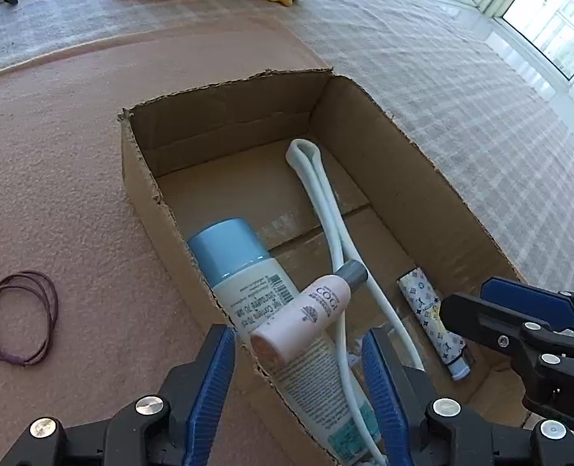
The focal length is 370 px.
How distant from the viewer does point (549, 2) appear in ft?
3.009

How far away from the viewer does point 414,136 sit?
0.371 meters

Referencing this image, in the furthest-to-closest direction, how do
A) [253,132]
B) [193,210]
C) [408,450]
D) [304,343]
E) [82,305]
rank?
[253,132]
[193,210]
[82,305]
[304,343]
[408,450]

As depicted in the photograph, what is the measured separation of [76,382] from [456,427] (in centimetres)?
17.5

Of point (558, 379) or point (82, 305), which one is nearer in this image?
point (558, 379)

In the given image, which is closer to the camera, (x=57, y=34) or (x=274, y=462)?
(x=274, y=462)

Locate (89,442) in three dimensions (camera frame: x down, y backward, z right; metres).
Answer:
(0.047, -0.066, -0.046)

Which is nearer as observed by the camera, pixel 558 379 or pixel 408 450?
pixel 408 450

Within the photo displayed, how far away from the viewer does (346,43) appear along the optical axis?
1.460ft

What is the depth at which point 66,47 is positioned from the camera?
0.279m

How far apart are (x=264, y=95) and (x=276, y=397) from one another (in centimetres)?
18.8

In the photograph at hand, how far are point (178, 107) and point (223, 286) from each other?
106 mm

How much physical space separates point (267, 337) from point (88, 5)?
1.393 feet

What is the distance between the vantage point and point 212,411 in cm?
8.5

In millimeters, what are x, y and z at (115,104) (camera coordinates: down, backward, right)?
(-101, -259, -136)

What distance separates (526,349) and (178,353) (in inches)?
6.45

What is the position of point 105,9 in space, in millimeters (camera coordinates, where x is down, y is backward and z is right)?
(-254, -332, -210)

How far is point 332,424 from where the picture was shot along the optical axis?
0.160m

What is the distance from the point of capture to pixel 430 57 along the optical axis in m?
0.532

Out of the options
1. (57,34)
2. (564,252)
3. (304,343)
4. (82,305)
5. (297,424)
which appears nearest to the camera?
(297,424)

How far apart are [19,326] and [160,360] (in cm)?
8.3

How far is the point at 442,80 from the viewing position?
495 millimetres

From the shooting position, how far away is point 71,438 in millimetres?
66
